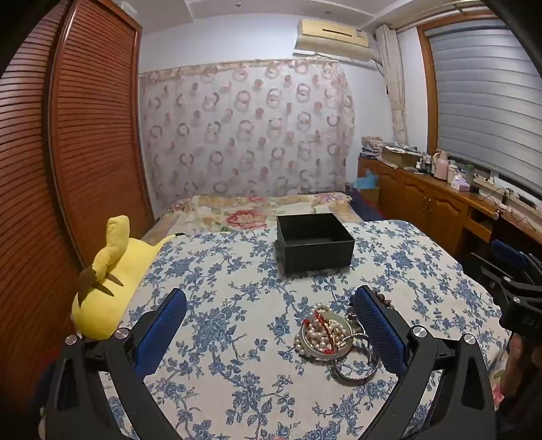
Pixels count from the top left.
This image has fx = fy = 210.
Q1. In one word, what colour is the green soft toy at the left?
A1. Yellow

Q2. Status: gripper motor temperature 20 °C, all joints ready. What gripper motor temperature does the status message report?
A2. The status message reports a gripper motor temperature of 20 °C.

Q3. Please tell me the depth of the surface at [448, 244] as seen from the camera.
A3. 1.08 m.

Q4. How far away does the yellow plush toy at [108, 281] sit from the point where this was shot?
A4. 0.45 m.

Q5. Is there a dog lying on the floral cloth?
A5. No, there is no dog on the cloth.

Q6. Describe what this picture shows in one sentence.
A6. A bedroom with a surface covered in blue-and-white floral cloth, holding a dark open bin and some jewellery, with a yellow soft toy beside it and black gripper fingers in the foreground.

